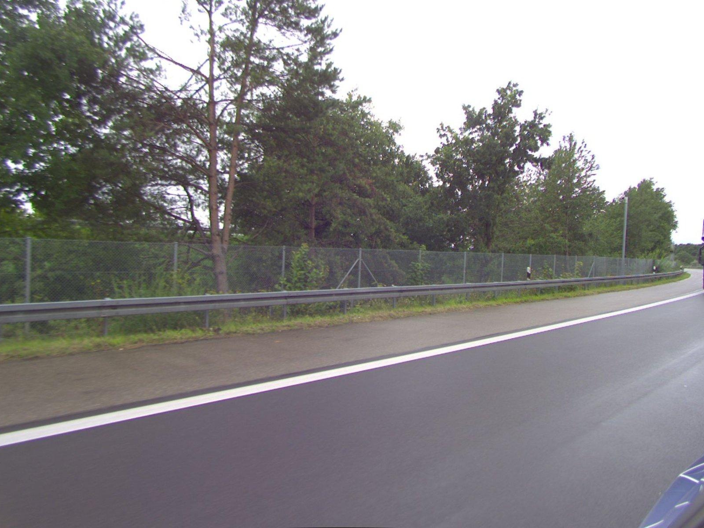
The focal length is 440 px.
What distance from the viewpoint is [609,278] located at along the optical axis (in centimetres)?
2563

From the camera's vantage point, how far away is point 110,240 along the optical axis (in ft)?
38.5

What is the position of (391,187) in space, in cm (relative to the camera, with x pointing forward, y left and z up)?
(2657, -241, 450)

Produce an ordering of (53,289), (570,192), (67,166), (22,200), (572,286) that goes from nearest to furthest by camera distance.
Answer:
1. (67,166)
2. (22,200)
3. (53,289)
4. (572,286)
5. (570,192)

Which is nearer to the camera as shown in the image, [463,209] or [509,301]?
[509,301]

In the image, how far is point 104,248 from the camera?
13789 mm

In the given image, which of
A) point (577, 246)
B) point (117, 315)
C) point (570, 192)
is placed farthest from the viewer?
point (577, 246)

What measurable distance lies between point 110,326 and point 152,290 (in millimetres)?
1124

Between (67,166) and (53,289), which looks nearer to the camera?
(67,166)

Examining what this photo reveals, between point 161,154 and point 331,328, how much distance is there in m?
6.65

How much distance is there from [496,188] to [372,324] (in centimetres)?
1666

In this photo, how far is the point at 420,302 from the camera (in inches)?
582

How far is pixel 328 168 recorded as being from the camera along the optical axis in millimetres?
15837

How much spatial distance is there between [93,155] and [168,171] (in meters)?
2.96

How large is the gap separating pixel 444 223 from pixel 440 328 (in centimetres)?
1396

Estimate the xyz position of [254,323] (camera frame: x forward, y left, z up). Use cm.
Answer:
(1033, 231, -135)

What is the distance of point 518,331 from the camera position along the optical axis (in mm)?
9733

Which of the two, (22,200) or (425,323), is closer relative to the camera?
(425,323)

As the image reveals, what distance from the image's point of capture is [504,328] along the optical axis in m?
10.3

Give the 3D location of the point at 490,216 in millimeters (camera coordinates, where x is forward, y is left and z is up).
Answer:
(24196, -7617, 2538)

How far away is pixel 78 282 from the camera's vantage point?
47.9ft

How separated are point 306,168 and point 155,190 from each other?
5055mm

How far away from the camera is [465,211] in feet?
77.2
